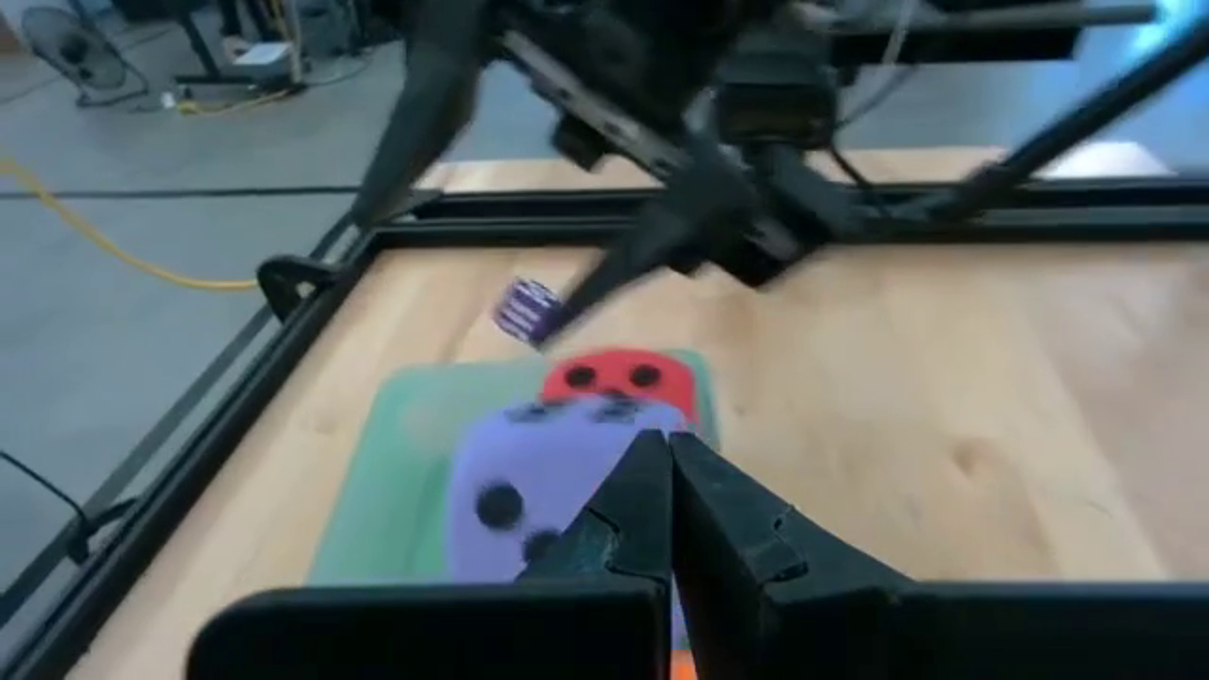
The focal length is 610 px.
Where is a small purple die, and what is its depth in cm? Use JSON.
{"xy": [524, 308], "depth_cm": 18.5}
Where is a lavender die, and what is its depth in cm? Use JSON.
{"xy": [518, 480], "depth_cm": 19.4}
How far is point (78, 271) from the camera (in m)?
2.296
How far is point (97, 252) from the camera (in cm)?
239.5
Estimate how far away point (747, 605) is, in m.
0.064
